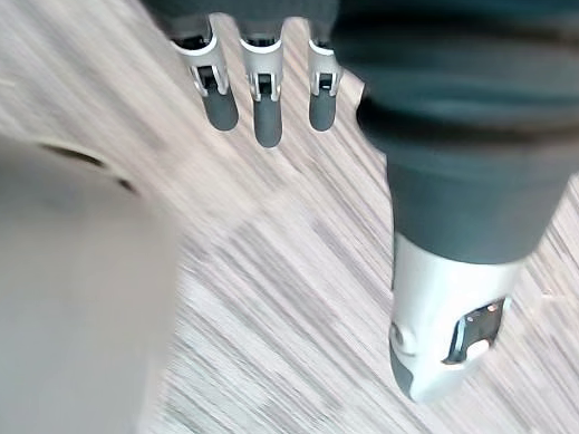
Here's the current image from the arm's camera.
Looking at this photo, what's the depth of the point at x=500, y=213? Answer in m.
The camera is 0.059 meters from the point at x=500, y=213.

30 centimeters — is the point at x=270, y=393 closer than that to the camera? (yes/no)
no

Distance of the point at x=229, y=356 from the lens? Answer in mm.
Estimated at 577 millimeters.

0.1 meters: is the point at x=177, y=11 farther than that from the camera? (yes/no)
no

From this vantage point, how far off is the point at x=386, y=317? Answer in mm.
Estimated at 692 millimeters.

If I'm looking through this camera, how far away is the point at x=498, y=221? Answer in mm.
I'd say 60 millimeters.

